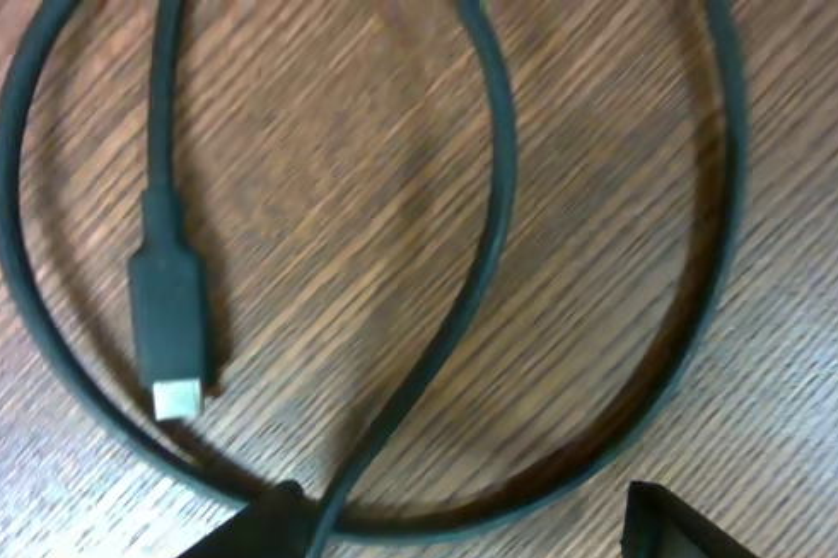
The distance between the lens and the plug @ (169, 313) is 10.1 cm.
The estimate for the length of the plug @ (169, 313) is 4.3 cm.
